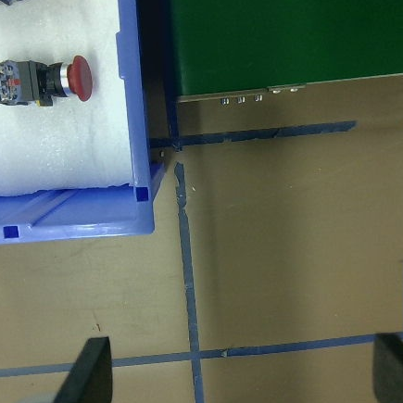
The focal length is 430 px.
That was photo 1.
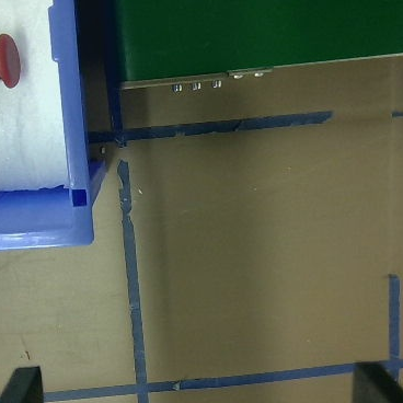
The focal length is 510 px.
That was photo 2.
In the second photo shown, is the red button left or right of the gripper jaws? left
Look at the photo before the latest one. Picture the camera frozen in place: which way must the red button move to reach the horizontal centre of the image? right
